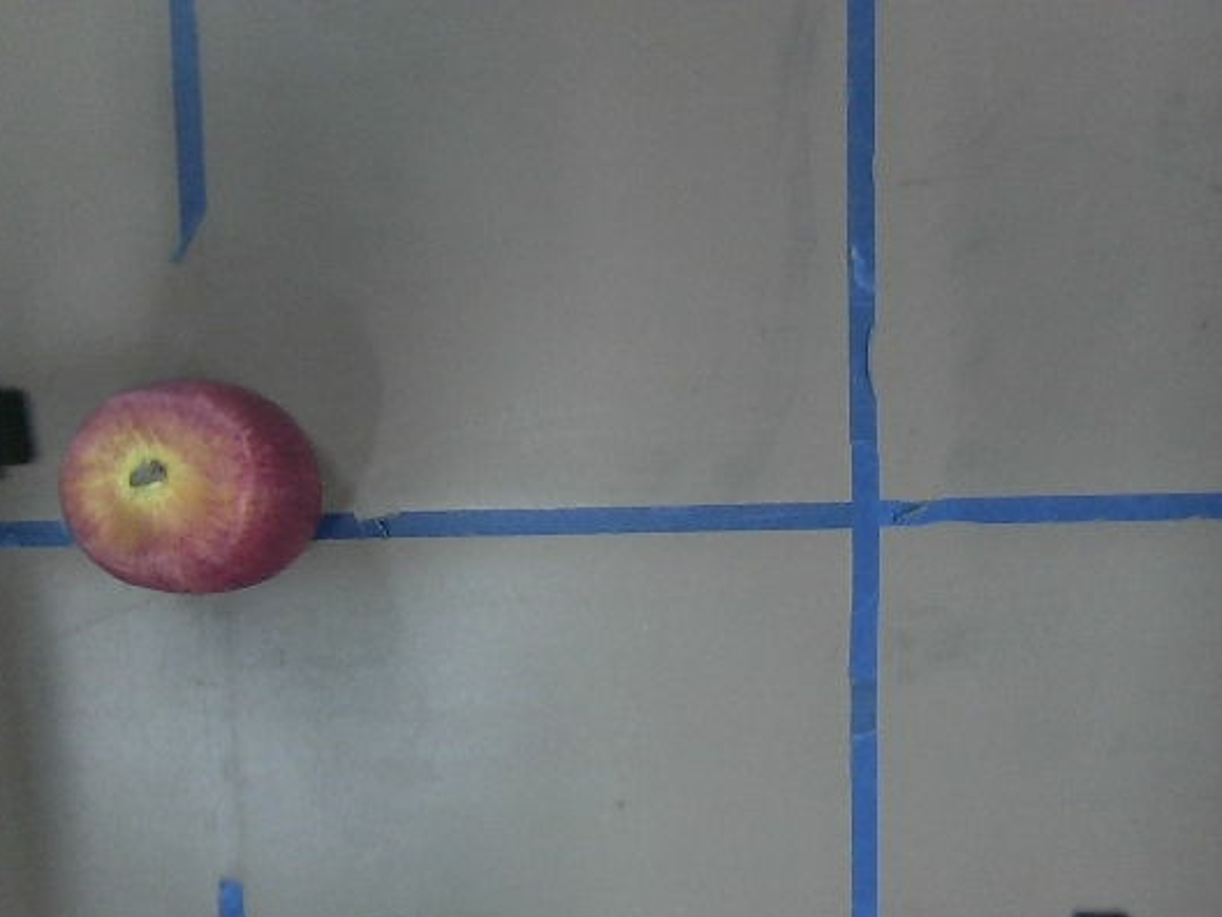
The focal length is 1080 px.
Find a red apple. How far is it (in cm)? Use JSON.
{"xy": [190, 480], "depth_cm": 33.7}
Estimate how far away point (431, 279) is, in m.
0.39
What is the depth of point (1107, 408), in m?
0.39
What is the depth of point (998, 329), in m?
0.39
